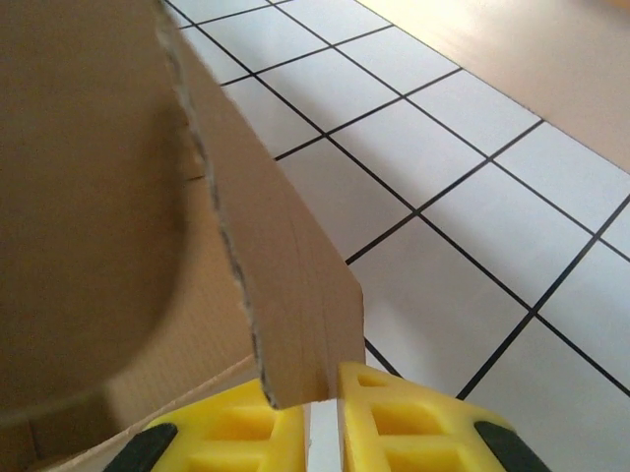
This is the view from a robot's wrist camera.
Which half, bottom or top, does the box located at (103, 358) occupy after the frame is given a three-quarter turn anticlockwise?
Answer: top
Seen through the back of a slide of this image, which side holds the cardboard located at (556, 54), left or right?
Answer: left
